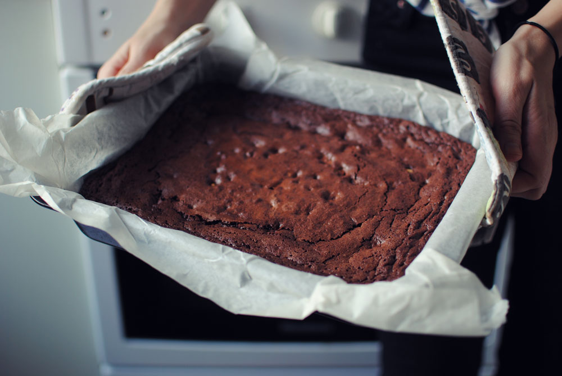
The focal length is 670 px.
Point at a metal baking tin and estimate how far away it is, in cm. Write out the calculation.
Pixel: (85, 228)
Edges: (31, 196), (122, 248)
Size in pixels = √((122 − 31)² + (248 − 196)²) = 105 px
Real size ≈ 6.9 cm
Depth = focal length × real size ÷ size in pixels = 670 × 6.9 ÷ 105 = 44.0 cm
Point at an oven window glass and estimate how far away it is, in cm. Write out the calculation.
Pixel: (208, 318)
Edges: (121, 296), (375, 339)
Size in pixels = √((375 − 121)² + (339 − 296)²) = 258 px
Real size ≈ 32.9 cm
Depth = focal length × real size ÷ size in pixels = 670 × 32.9 ÷ 258 = 85.4 cm
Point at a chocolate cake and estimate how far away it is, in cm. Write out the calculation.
Pixel: (291, 181)
Edges: (89, 175), (451, 198)
Size in pixels = √((451 − 89)² + (198 − 175)²) = 363 px
Real size ≈ 27.7 cm
Depth = focal length × real size ÷ size in pixels = 670 × 27.7 ÷ 363 = 51.1 cm
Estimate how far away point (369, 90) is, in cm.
56.9
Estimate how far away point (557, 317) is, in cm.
74.6
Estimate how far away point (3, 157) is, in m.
0.45
